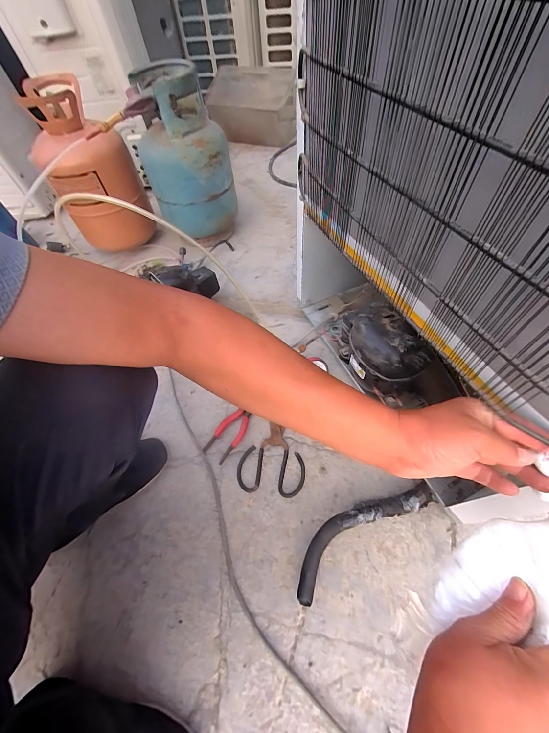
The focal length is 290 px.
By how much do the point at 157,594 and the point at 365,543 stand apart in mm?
370

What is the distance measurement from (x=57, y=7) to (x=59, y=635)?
1.506 metres

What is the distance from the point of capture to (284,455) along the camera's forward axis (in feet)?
1.962

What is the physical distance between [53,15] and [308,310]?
109.6 cm

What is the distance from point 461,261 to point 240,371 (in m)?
0.215

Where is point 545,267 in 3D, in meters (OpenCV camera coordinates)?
(0.180, -0.066, 0.192)

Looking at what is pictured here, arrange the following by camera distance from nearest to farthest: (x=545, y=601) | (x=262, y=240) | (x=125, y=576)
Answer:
(x=545, y=601), (x=125, y=576), (x=262, y=240)

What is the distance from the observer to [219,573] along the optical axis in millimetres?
503

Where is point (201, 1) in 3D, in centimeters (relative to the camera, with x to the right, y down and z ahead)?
(-32.9, -165.2, 131.3)

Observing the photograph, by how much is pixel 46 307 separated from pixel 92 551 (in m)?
0.540

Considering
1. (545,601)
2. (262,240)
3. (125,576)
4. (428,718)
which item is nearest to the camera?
(428,718)

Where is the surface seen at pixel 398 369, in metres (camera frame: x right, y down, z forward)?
(0.217, 0.006, 0.510)

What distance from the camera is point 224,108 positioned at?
51.96 inches

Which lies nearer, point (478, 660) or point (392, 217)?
point (478, 660)

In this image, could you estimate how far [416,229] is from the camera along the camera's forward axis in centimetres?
28.4

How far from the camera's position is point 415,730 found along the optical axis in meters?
0.208

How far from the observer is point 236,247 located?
3.213ft

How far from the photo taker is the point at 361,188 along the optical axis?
0.334 meters

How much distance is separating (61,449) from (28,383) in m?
0.061

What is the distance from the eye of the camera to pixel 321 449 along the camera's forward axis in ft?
1.976

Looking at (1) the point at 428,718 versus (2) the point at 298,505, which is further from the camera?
(2) the point at 298,505

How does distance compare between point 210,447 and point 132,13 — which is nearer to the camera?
point 210,447

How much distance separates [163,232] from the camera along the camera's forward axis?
1.063 m
